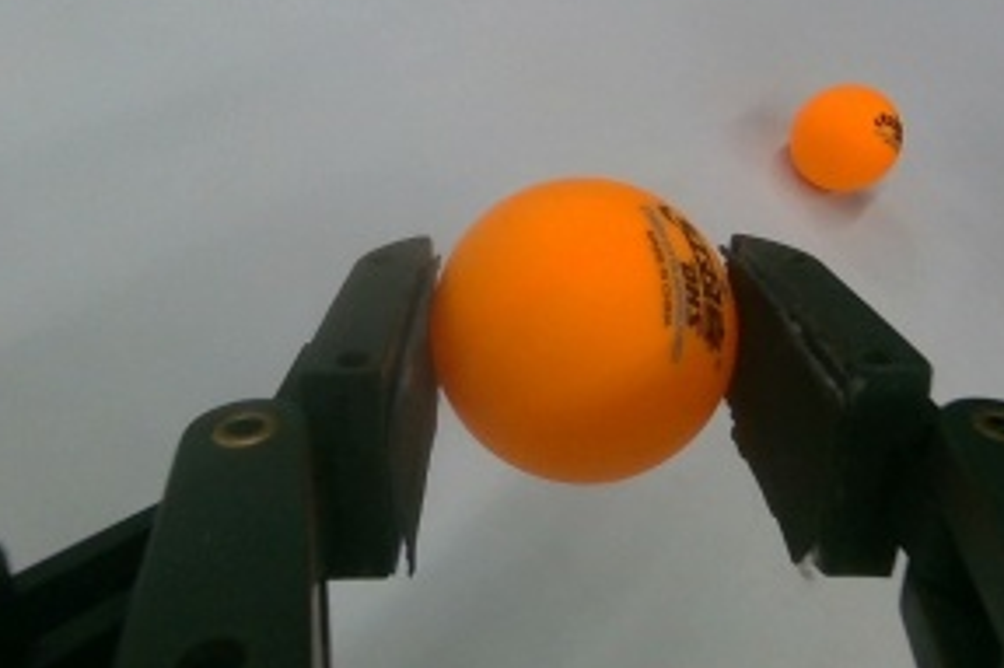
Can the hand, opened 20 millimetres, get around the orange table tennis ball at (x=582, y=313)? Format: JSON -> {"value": false}
